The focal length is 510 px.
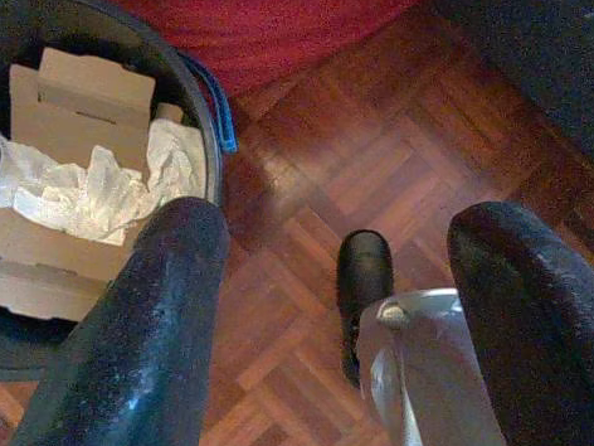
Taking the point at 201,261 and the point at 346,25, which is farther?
the point at 346,25

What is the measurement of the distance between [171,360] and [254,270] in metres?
0.60

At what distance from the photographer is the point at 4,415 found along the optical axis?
670 millimetres

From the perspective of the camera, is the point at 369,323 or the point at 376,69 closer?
the point at 369,323

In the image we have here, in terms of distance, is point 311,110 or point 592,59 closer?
point 592,59

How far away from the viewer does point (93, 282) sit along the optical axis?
0.50m

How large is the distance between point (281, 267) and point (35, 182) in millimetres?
306

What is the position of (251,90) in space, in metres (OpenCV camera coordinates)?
(-0.062, -0.172, 0.649)

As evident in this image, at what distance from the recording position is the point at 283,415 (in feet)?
2.17

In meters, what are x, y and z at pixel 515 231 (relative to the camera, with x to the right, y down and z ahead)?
(0.036, 0.001, 0.085)

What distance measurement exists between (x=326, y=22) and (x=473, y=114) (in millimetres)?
262

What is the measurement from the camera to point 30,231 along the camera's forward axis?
0.49m

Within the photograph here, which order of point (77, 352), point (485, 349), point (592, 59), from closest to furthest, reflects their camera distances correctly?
1. point (77, 352)
2. point (485, 349)
3. point (592, 59)

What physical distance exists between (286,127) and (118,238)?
0.27m

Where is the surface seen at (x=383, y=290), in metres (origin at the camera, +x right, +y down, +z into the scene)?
(0.102, 0.081, 0.616)

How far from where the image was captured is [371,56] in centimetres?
66.3

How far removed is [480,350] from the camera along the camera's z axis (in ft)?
0.31

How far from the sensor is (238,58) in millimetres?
504

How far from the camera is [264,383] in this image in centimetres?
66.1

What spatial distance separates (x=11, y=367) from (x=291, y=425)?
14.27 inches

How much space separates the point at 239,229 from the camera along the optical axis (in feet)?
2.18

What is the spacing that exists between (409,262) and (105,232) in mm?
375

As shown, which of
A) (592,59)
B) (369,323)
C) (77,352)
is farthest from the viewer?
(592,59)
